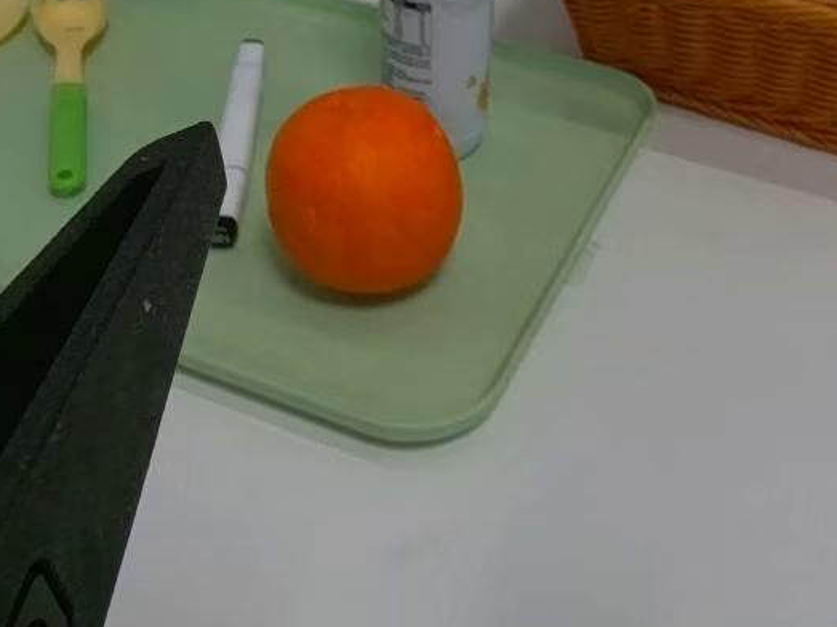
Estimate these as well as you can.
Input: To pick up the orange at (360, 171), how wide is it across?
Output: 7.0cm
